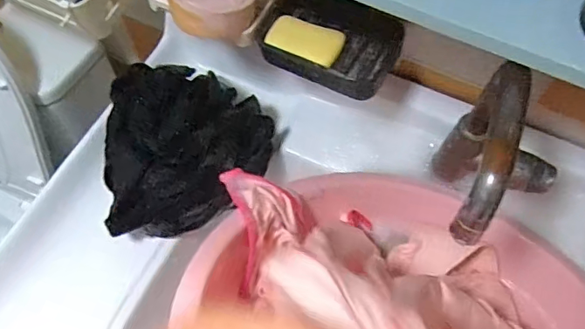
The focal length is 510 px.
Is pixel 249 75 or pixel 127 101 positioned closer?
pixel 127 101

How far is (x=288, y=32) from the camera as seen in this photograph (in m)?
0.536

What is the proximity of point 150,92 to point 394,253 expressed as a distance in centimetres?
32.3

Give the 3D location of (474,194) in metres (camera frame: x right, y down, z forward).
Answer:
(0.125, 0.020, 0.352)

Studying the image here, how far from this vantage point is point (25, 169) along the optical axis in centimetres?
88.5

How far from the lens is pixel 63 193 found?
587 mm

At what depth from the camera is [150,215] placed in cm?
55.4

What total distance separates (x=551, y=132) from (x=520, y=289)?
18.1 cm

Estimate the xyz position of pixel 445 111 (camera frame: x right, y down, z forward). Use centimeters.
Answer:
(17.6, -6.1, 58.7)

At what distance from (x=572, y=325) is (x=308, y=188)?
12.40 inches

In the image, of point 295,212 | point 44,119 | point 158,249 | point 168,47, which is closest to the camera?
point 295,212

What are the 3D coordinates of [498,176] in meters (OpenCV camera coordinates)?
(0.139, 0.008, 0.344)

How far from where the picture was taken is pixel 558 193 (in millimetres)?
551

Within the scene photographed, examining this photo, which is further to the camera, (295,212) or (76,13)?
(76,13)

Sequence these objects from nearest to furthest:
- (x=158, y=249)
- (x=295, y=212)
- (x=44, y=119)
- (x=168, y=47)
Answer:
(x=295, y=212)
(x=158, y=249)
(x=168, y=47)
(x=44, y=119)

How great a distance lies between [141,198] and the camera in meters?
0.547

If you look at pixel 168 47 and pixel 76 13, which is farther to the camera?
pixel 168 47

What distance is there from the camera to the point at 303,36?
53.2cm

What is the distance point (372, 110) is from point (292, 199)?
16.4cm

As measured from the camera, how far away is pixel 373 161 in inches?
24.33

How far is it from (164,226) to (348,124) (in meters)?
0.246

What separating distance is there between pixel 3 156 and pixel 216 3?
58.6 centimetres

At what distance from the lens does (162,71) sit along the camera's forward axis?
1.914 ft
